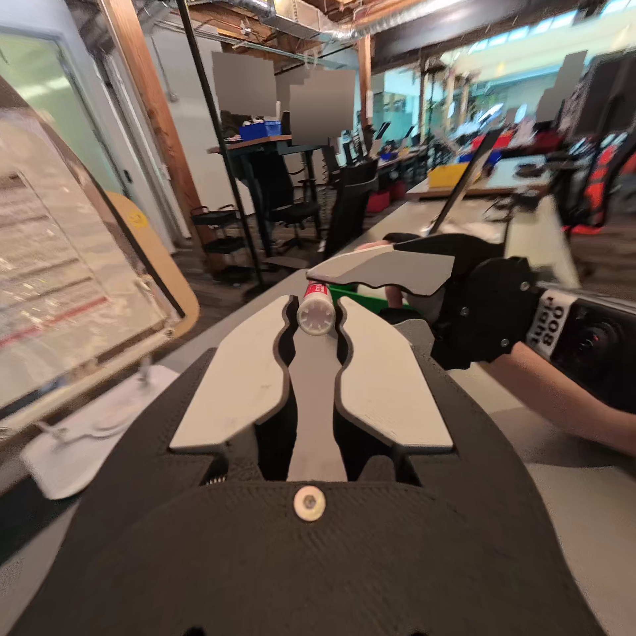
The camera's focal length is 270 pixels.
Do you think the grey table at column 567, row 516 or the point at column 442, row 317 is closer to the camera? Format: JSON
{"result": "point at column 442, row 317"}
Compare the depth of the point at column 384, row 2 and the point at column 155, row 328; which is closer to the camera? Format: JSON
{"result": "point at column 155, row 328"}
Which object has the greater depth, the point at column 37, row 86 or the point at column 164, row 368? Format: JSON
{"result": "point at column 37, row 86"}
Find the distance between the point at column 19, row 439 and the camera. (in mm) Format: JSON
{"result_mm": 493}
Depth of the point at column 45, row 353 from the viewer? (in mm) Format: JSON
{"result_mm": 314}
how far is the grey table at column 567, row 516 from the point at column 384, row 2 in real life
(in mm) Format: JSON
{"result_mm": 6943}
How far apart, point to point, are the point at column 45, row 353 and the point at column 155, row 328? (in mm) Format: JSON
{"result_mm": 119}
